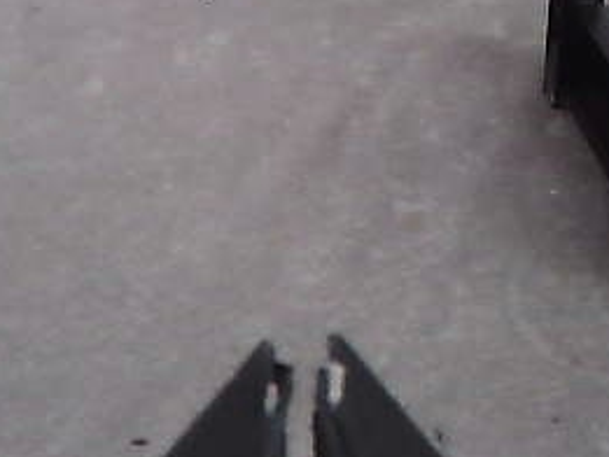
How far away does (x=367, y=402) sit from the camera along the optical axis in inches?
4.31

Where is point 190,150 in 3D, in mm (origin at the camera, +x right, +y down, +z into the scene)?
(-40, -27, 368)

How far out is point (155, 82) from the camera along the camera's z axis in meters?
0.406

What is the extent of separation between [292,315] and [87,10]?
21.9cm

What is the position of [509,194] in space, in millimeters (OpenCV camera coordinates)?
(65, -11, 335)

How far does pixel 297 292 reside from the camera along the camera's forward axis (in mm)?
308

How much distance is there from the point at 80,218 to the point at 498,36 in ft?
0.590

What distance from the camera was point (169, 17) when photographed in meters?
0.448

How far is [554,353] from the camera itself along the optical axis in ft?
0.928

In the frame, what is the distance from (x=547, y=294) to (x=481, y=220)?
37 mm

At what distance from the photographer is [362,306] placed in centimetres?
30.2

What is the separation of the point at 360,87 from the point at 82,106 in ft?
0.345

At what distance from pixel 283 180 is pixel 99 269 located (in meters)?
0.067

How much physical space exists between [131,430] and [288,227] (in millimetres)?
86

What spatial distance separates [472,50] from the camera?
40.6cm

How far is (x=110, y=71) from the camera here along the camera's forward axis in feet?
1.362

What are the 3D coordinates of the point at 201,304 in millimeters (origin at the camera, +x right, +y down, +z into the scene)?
(-29, 22, 308)

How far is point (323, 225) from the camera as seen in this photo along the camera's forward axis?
1.084ft
